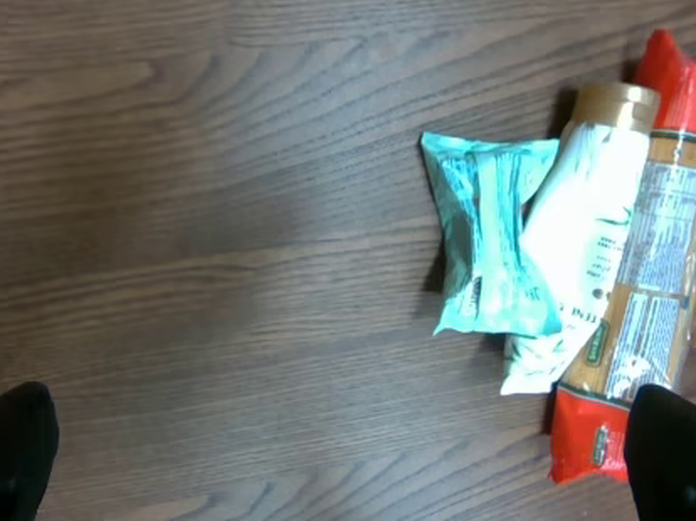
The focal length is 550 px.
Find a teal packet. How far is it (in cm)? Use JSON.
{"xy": [486, 175], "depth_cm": 33.1}
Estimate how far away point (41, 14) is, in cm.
31.6
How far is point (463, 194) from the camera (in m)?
0.335
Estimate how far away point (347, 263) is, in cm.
36.2
